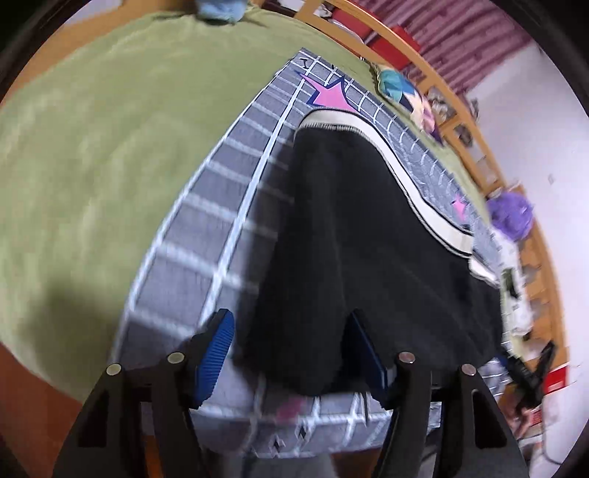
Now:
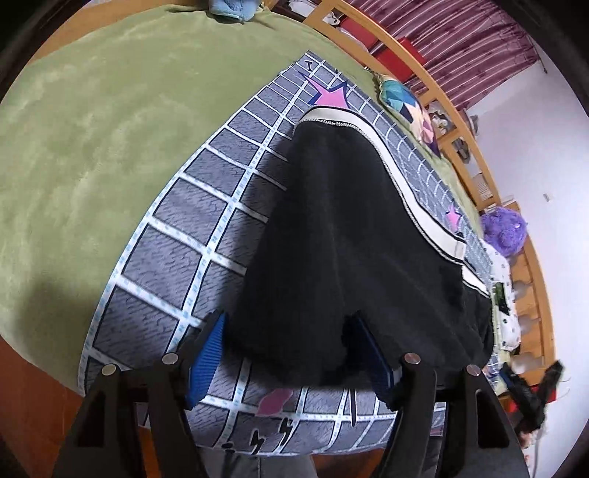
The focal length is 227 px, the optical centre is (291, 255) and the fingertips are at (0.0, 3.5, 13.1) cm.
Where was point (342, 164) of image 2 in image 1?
[345, 171]
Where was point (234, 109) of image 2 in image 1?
[232, 119]
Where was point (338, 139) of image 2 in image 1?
[340, 143]
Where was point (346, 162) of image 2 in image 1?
[349, 168]
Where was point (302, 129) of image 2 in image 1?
[302, 136]
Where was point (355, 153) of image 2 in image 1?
[357, 155]
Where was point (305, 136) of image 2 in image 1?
[305, 142]
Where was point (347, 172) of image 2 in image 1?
[351, 178]
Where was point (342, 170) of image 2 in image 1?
[346, 176]
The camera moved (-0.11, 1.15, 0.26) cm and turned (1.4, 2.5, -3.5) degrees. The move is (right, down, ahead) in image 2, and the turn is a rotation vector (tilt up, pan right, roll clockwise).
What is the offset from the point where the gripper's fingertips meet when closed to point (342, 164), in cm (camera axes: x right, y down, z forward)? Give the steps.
Match in image 1: (345, 171)
Lens distortion: too large to triangulate
Estimated depth ≈ 17.3 cm
Right of the camera ≈ 4.2 cm
Down from the camera ≈ -7.5 cm
From the fingertips = (right, down, depth) - fingertips = (4.2, -7.5, 17.3) - (0.0, 3.5, 13.1) = (4.2, -11.0, 4.2) cm
Between the fingers? no
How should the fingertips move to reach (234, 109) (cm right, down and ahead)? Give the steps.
Match in image 1: (232, 119)
Lens distortion: too large to triangulate
Estimated depth ≈ 18.2 cm
Right of the camera ≈ -5.5 cm
Down from the camera ≈ -14.2 cm
From the fingertips = (right, down, depth) - fingertips = (-5.5, -14.2, 18.2) - (0.0, 3.5, 13.1) = (-5.5, -17.7, 5.1) cm
Between the fingers? no
